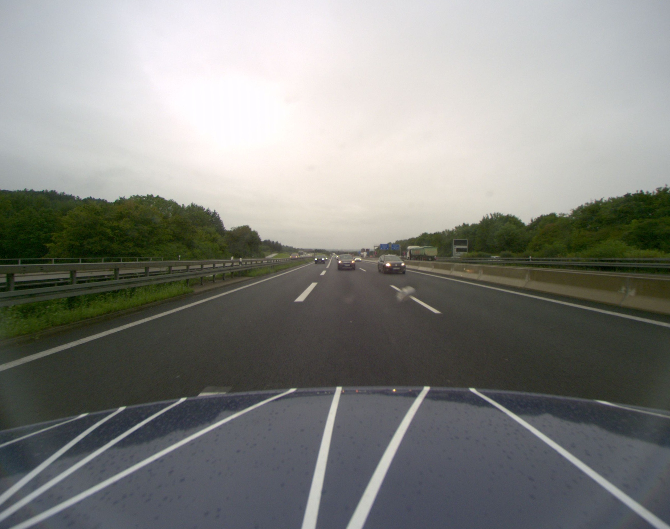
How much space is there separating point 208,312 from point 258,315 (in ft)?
6.18

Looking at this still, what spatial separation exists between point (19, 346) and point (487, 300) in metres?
12.0

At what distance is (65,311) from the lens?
6.95 meters

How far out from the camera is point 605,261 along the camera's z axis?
73.9 ft

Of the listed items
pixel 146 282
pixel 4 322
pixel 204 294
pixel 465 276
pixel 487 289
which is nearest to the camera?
pixel 4 322

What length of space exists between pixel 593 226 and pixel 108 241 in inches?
3167

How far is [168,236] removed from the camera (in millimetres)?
40145

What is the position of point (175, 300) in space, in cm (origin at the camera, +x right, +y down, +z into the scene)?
(-615, 139, 1016)

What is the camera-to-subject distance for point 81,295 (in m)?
7.15

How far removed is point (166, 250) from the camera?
37365mm

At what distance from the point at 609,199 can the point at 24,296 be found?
7859 cm

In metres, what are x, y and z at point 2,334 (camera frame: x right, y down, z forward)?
(-6.51, 1.36, 5.25)

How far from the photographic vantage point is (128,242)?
1344 inches

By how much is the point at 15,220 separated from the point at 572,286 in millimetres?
88983

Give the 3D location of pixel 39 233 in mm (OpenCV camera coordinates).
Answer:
(-62735, -6716, 56128)

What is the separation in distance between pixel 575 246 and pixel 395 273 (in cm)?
4788

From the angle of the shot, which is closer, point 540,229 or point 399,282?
point 399,282

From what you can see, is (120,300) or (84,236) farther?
(84,236)

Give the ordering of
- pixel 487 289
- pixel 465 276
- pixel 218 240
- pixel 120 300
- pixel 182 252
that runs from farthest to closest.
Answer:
pixel 218 240
pixel 182 252
pixel 465 276
pixel 487 289
pixel 120 300

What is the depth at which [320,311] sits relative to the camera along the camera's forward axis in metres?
7.84

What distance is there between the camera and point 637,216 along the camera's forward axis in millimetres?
42970

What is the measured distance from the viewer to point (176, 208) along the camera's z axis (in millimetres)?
74934

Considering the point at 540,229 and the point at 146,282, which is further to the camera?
the point at 540,229
